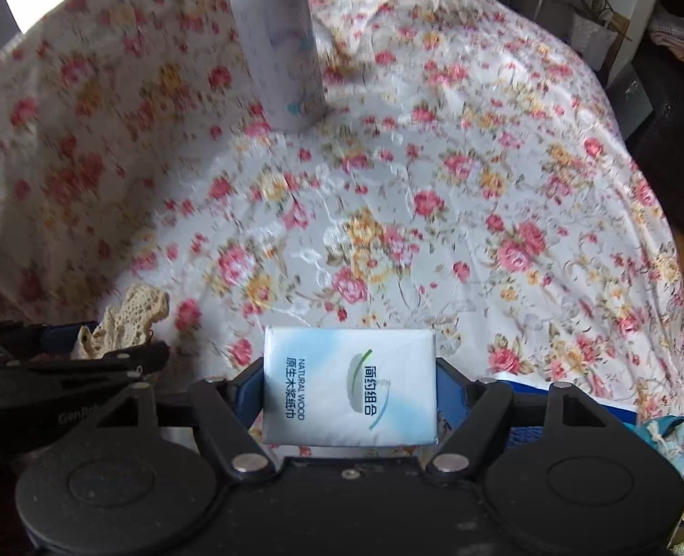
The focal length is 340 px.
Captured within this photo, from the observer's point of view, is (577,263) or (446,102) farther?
(446,102)

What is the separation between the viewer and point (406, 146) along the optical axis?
0.939 ft

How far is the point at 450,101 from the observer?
31.1 cm

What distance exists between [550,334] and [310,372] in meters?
0.177

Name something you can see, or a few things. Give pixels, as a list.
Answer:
- lace cloth (128, 319)

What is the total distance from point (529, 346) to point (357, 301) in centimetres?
12.1

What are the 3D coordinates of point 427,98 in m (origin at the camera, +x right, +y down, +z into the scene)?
(0.086, -0.185, 0.310)

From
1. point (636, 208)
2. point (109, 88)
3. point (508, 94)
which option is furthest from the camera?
point (508, 94)

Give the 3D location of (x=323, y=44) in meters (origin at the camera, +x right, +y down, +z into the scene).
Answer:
(-0.023, -0.265, 0.325)

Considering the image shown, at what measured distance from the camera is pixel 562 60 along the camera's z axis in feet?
1.209

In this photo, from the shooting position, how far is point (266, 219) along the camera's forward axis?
10.40 inches

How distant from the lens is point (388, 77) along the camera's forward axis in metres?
0.322

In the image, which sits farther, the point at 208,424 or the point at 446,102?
the point at 446,102

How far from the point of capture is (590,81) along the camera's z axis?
35.3 cm

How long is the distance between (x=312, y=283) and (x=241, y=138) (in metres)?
0.182

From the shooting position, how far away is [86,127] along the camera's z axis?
7.83 inches

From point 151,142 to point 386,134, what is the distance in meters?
0.220

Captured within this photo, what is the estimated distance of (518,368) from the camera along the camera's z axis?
0.652ft
